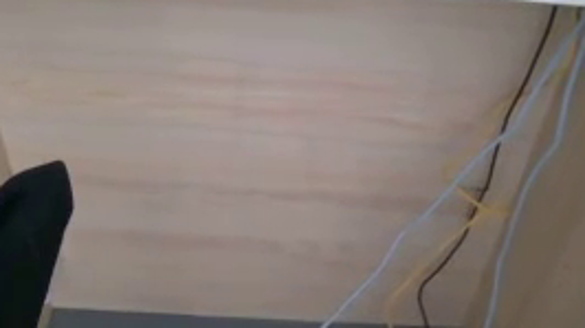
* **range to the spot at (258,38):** 36.7 inches
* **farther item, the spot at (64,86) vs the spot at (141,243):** The spot at (141,243)
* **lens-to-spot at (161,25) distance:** 36.4 inches
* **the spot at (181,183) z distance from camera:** 43.3 inches
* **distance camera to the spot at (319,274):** 48.4 inches
